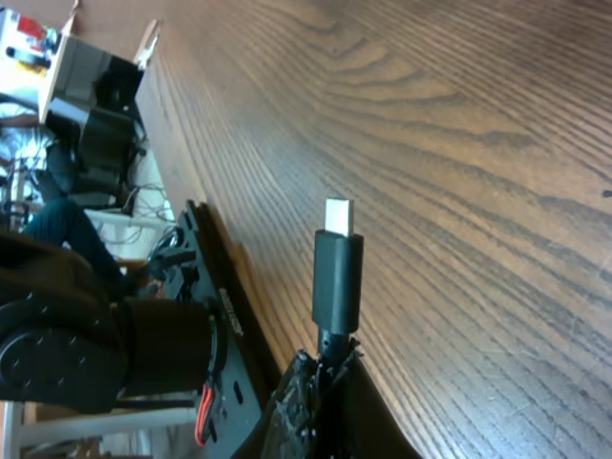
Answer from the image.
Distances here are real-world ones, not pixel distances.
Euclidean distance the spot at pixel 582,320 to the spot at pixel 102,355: 9 inches
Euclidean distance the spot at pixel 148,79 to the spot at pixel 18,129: 108 inches
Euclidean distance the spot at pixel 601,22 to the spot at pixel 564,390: 6 inches
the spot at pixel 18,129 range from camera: 112 inches
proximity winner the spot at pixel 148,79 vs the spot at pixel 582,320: the spot at pixel 582,320
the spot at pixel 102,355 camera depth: 9 inches
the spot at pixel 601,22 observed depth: 6 inches
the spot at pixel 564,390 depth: 6 inches
